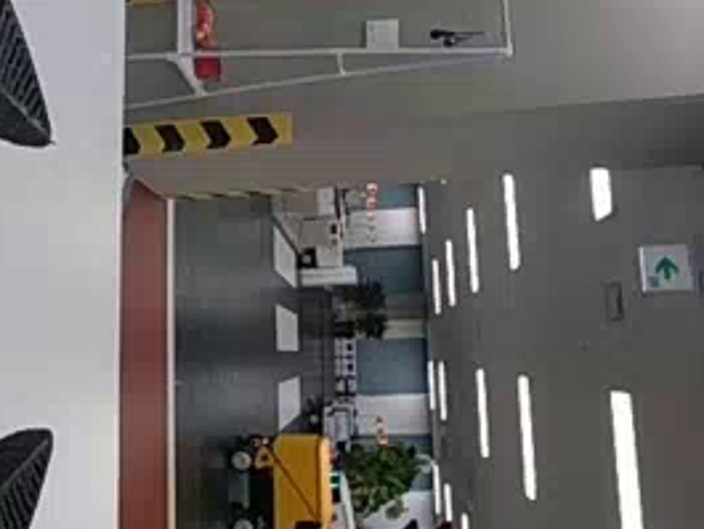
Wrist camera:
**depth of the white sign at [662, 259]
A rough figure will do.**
approximately 2.8 meters

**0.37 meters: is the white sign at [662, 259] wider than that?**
no

